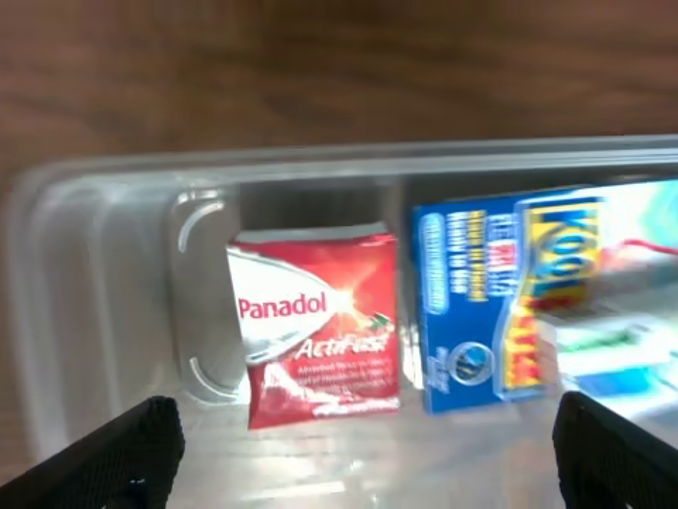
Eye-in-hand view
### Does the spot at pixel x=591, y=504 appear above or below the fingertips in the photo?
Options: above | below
below

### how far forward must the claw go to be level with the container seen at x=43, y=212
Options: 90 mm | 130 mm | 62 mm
130 mm

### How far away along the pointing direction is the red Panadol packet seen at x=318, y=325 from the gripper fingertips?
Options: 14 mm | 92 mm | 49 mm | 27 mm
92 mm

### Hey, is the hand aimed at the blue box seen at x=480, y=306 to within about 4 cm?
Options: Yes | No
No

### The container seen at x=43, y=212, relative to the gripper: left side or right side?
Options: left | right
left

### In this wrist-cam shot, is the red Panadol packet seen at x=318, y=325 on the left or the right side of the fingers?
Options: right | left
left

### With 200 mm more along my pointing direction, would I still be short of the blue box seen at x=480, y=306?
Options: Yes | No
No

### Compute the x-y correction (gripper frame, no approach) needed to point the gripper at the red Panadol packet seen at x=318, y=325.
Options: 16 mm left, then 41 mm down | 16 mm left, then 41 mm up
16 mm left, then 41 mm down

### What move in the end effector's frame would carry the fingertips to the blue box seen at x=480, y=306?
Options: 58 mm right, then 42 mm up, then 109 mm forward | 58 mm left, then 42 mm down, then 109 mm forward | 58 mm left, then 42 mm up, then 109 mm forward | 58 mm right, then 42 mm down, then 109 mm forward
58 mm right, then 42 mm down, then 109 mm forward

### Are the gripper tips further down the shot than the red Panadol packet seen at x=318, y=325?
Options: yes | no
yes

